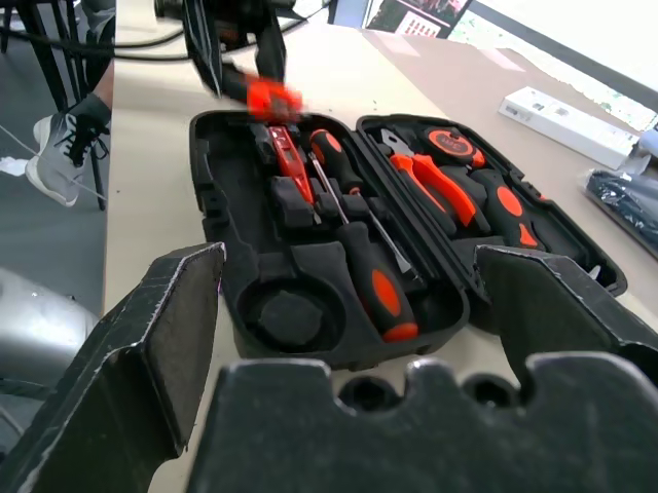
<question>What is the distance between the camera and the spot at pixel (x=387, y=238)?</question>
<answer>28.2 centimeters.</answer>
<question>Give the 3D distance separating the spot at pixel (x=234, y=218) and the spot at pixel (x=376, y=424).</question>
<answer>24.5 centimeters.</answer>
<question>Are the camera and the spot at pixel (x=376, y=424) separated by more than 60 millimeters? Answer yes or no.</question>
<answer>No.</answer>
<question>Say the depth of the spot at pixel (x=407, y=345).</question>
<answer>21.5 centimeters.</answer>
